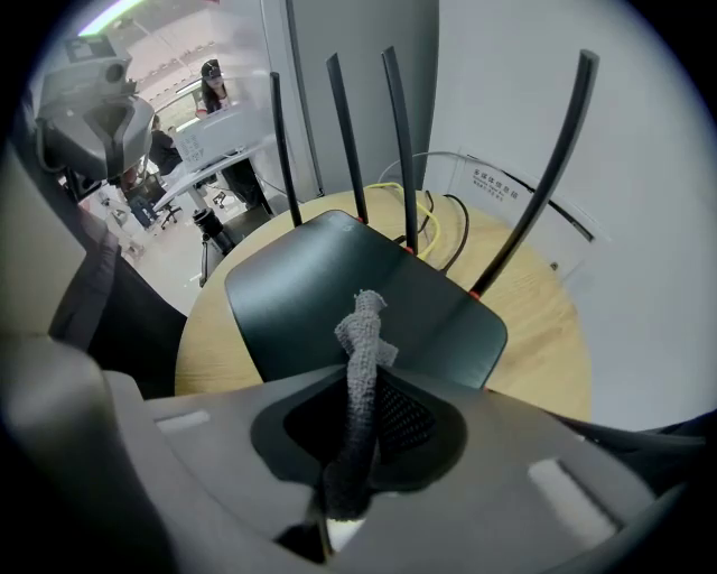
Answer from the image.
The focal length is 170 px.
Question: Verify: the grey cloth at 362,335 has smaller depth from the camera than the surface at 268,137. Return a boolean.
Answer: true

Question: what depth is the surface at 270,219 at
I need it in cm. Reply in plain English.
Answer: The depth of the surface at 270,219 is 72.5 centimeters.

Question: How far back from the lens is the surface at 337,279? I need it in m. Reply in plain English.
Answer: The estimated depth of the surface at 337,279 from the camera is 0.154 meters.

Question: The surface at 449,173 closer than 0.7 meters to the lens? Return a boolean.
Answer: true

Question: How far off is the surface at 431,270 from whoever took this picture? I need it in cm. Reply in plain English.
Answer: The range from the camera to the surface at 431,270 is 15.3 centimeters.

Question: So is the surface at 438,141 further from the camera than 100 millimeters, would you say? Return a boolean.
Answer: true

